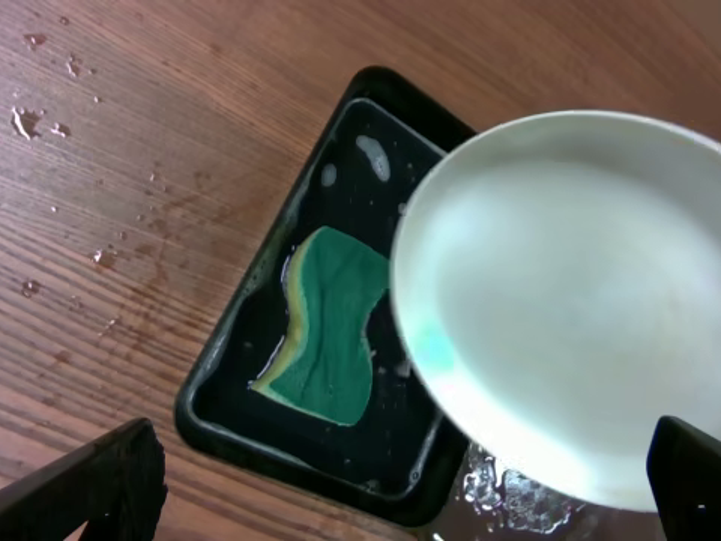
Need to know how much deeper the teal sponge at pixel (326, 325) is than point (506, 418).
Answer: 7.1cm more distance.
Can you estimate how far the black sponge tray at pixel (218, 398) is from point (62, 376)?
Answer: approx 8.5cm
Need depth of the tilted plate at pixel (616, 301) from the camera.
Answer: That's 20.1cm.
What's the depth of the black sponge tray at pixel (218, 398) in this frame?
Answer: Roughly 31.4cm.
